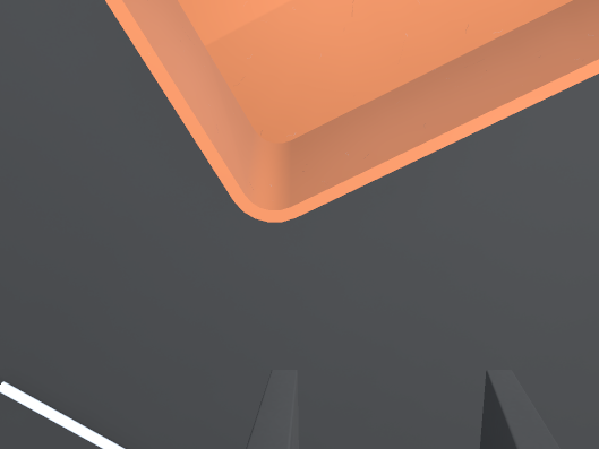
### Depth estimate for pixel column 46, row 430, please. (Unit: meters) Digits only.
0.286

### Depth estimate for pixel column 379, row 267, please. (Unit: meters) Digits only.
0.253

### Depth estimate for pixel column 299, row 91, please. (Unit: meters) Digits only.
0.220

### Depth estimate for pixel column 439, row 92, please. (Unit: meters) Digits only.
0.199

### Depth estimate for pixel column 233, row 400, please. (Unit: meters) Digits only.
0.280

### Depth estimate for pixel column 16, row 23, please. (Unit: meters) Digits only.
0.214

